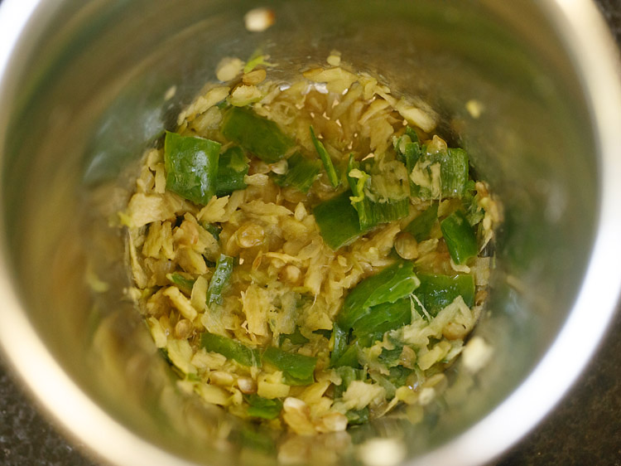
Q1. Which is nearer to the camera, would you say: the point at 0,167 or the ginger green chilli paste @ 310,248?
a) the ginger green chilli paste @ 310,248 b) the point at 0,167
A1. b

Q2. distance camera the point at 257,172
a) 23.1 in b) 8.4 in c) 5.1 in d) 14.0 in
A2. c

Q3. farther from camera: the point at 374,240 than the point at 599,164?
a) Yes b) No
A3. a

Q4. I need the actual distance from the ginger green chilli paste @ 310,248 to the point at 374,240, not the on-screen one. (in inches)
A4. 0.4 in.

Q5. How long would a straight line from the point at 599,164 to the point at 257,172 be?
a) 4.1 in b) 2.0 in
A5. b

